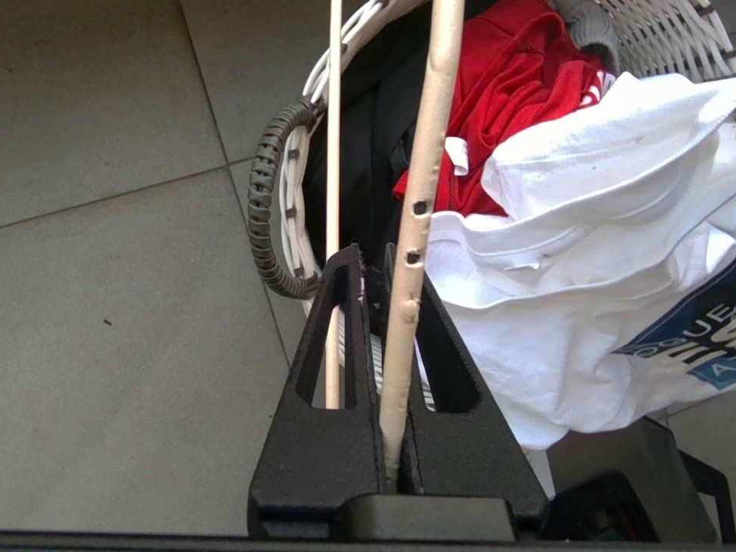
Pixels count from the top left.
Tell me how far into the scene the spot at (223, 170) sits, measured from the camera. Approximately 62.7 cm.
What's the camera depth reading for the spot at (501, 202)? Around 30.9 cm.
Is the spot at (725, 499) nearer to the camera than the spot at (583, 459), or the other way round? I'd say the spot at (583, 459).
